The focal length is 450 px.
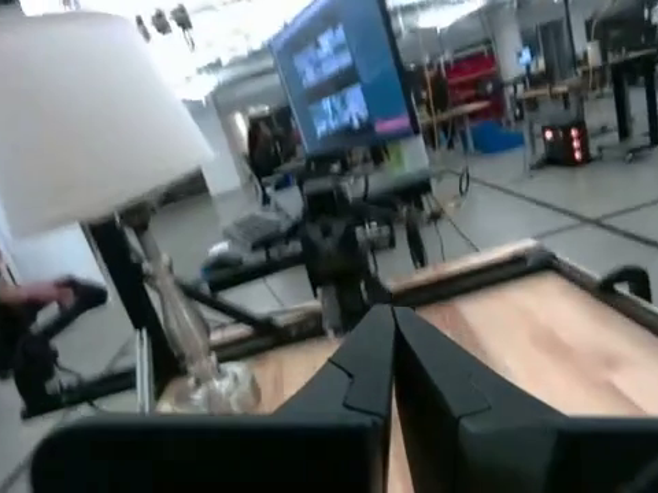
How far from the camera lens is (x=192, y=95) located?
4775mm

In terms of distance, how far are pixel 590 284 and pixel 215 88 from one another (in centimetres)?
474.3

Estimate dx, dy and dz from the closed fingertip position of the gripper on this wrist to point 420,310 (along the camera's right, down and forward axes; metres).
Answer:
(0.152, 0.098, 0.695)

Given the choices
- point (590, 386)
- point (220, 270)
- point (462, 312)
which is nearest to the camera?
point (590, 386)

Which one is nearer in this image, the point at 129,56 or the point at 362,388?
the point at 362,388

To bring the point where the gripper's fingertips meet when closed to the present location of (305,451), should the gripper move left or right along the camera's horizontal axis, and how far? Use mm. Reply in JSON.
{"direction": "left", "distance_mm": 17}

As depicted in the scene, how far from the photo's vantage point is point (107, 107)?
19.18 inches

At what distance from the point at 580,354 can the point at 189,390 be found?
55.7cm

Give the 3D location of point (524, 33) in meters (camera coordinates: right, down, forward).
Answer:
(2.193, -2.392, 4.851)

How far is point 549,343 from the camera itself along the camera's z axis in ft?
1.960

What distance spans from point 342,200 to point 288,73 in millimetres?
1021

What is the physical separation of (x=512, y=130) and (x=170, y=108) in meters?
5.442

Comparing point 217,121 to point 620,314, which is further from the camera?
point 217,121

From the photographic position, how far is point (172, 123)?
519 millimetres

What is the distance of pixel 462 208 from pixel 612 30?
7.533 ft

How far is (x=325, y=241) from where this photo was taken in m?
0.616

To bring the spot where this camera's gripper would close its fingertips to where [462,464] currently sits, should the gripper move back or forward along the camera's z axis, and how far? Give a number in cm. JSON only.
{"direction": "back", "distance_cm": 5.2}

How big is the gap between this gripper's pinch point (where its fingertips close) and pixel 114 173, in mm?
452

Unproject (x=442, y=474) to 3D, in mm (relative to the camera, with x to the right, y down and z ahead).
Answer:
(17, 34, 65)

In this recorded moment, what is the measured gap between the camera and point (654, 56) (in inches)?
163.79

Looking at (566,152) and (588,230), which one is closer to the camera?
(588,230)

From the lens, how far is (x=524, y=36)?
4.855 m

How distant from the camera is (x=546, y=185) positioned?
4353mm

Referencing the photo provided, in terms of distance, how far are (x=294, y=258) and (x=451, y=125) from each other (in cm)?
478.0

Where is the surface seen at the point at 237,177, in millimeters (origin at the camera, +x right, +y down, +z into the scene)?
(-967, -738, 4775)

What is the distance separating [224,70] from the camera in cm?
476.3

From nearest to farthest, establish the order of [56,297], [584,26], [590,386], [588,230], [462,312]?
[590,386], [462,312], [56,297], [588,230], [584,26]
